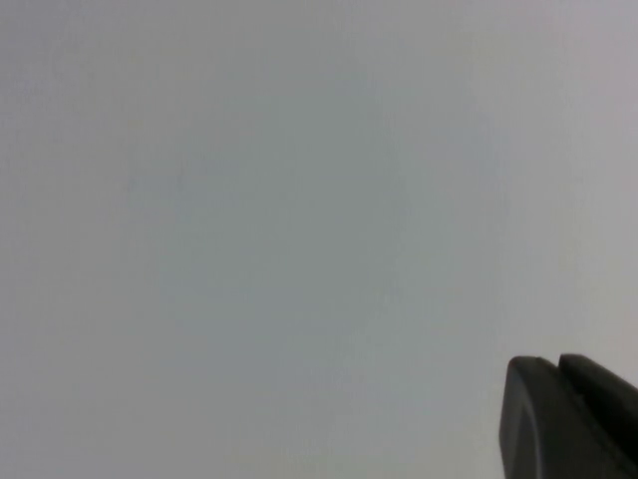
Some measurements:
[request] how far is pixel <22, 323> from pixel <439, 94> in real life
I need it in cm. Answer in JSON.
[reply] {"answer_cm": 30.8}
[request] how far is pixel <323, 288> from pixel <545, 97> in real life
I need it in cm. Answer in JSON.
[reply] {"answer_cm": 19.4}
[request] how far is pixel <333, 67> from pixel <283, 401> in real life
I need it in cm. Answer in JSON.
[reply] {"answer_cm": 22.4}
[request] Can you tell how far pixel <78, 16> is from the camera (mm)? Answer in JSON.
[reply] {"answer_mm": 363}
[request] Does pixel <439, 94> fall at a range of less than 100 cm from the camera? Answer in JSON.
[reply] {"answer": true}
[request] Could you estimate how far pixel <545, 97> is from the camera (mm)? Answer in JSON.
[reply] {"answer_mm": 398}
